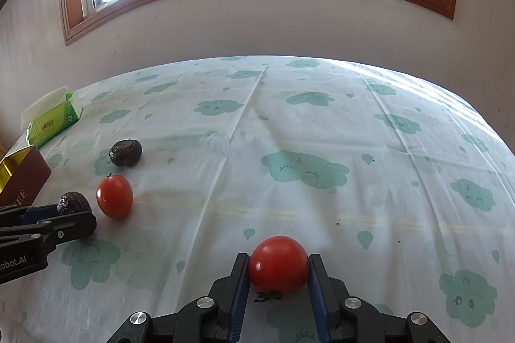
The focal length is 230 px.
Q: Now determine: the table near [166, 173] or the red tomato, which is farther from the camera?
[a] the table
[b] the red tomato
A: a
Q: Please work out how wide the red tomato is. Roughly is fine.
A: 1 inch
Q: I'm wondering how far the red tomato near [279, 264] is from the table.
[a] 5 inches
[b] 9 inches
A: a
